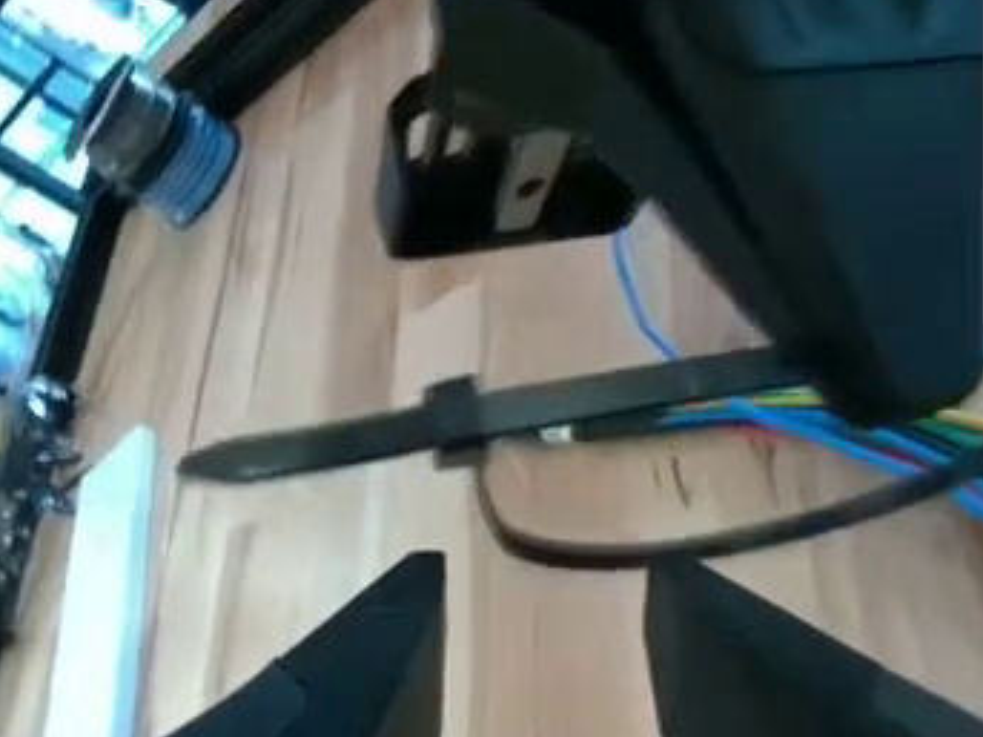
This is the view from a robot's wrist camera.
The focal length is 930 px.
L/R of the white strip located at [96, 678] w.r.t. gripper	left
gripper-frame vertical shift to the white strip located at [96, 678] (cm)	15.7 down
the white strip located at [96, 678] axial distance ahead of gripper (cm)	21.4
